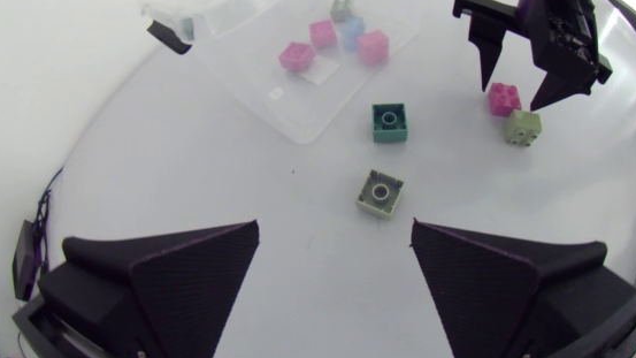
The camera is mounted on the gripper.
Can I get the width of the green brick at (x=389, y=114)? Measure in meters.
around 0.032 m
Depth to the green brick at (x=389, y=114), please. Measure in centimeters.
around 23.7 cm
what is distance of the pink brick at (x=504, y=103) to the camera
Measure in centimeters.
around 22.3 cm
